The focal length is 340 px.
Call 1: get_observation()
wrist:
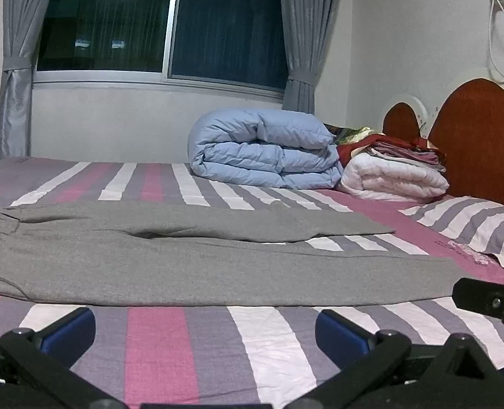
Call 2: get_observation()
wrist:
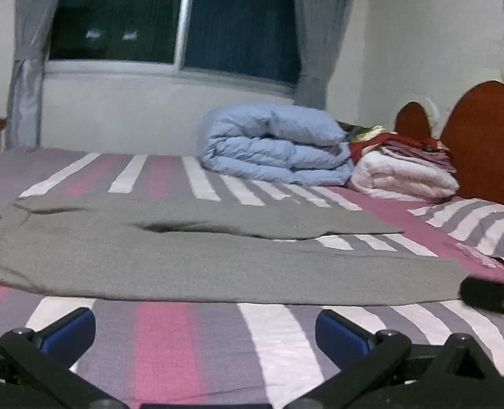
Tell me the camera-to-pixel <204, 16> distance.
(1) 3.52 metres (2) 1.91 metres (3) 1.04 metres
(2)
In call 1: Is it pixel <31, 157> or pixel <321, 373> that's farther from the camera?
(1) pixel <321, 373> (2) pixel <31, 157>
(2)
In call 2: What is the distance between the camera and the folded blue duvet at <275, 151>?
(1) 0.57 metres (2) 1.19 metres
(2)
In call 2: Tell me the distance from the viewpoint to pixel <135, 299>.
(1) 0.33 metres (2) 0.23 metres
(1)
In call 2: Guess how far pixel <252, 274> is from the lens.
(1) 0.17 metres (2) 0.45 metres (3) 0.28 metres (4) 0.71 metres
(2)
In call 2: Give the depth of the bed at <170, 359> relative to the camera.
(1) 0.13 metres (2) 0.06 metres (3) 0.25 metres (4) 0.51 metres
(3)
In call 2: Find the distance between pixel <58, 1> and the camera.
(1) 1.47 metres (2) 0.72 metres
(1)
